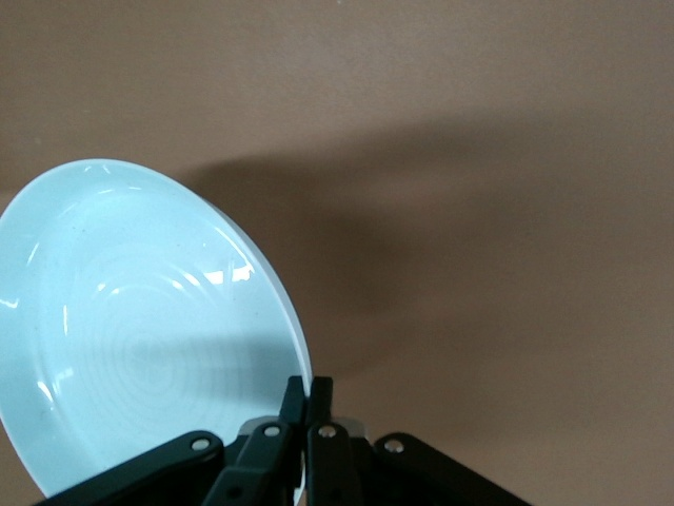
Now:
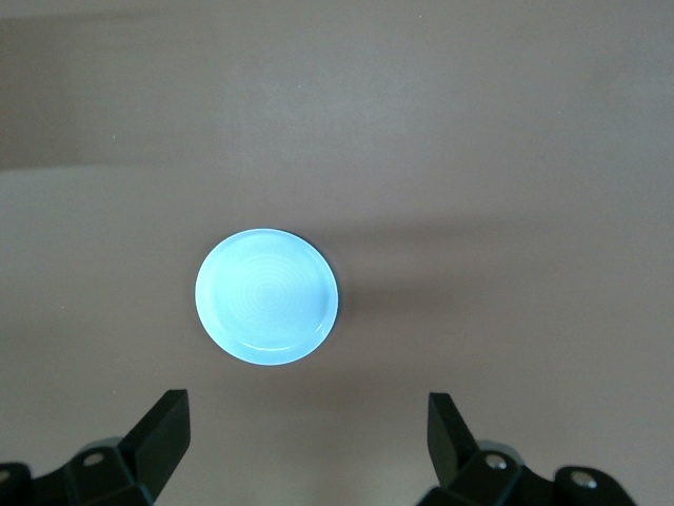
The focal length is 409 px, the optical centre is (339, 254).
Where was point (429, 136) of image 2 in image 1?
[596, 68]
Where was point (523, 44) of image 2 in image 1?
out of view
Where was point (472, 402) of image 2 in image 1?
[655, 490]
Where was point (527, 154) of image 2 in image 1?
out of view
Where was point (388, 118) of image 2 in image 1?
[514, 43]
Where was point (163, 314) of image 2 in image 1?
hidden
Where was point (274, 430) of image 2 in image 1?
out of view
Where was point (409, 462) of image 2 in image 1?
out of view
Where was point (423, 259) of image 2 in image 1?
[579, 289]
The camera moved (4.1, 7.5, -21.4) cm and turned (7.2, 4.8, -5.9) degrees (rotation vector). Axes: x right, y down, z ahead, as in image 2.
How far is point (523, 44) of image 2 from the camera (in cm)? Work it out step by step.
Same point in image 1: out of view, so can't triangulate
Estimated depth ~ 46.6 cm
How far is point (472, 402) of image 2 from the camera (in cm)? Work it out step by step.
Same point in image 1: (655, 490)
Lens distortion: small
Without the rotation = (655, 490) rotated by (-7.2, -4.8, 5.9) degrees = (600, 579)
Shift in y = 579 - 402 = 177 px
Pixels from centre = 579 - 254 = 325 px
Depth = (focal length * move down - pixels from centre * move ahead) / shift = (409 * 7.5 - 325 * (-21.4)) / 177 = (3067.5 - (-6955)) / 177 = 10022.5 / 177 = 56.6 cm
